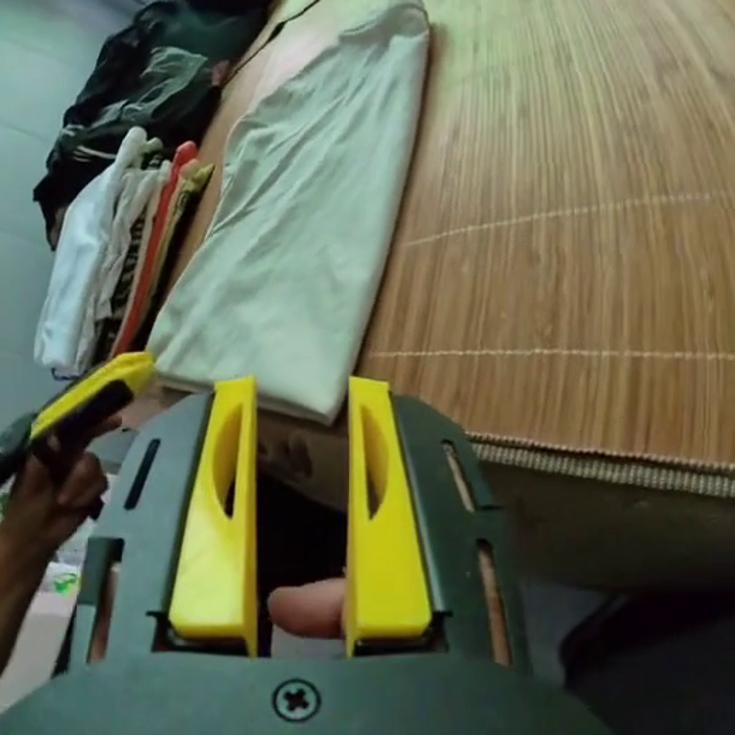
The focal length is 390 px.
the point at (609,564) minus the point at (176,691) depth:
11.1 centimeters
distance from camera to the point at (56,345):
51.0 centimeters
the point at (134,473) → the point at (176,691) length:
5.2 centimeters
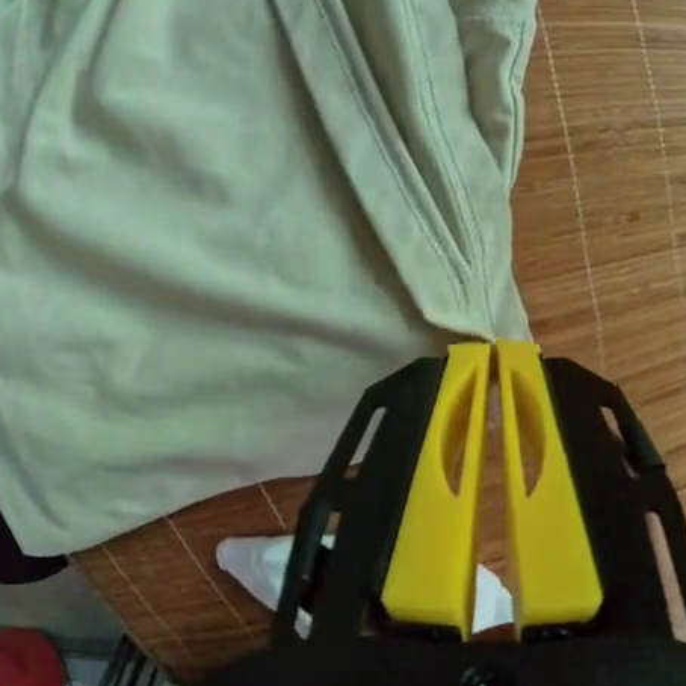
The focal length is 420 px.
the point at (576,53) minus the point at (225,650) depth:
-14.0 centimeters
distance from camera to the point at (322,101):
18.6 centimeters
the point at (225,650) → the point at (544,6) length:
50.6 centimeters
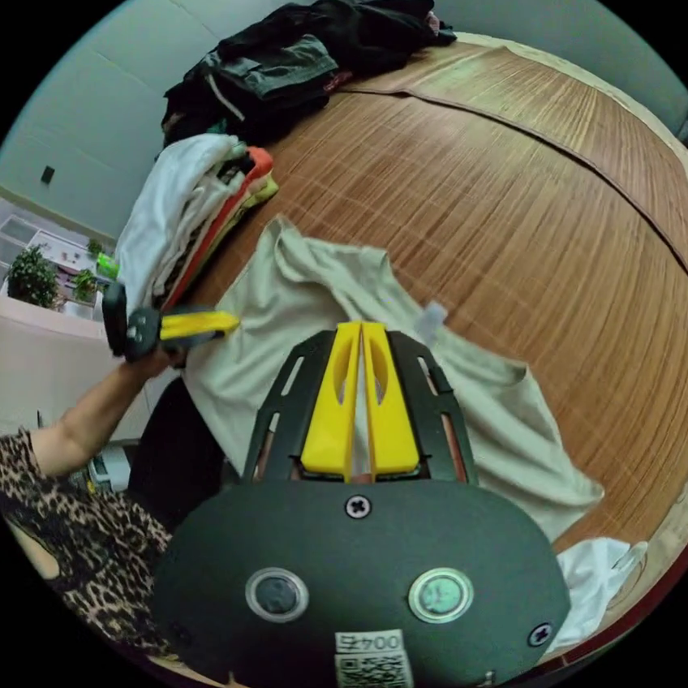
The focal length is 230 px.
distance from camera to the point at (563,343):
18.7 centimeters
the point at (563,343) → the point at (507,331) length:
7.8 centimeters
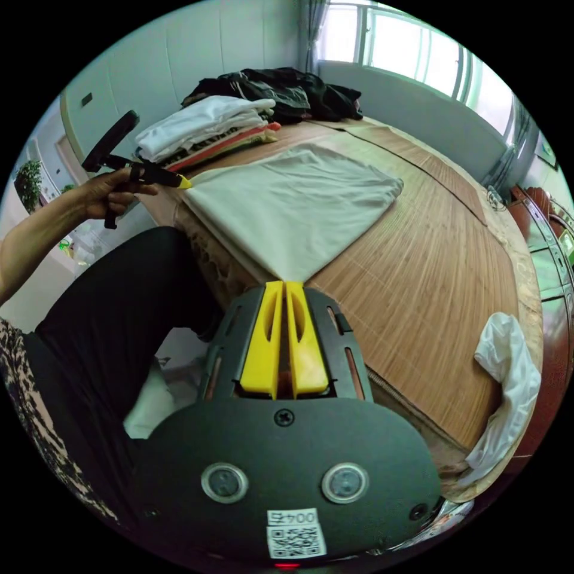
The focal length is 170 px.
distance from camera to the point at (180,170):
34.4 centimeters
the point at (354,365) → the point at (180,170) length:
58.3 centimeters
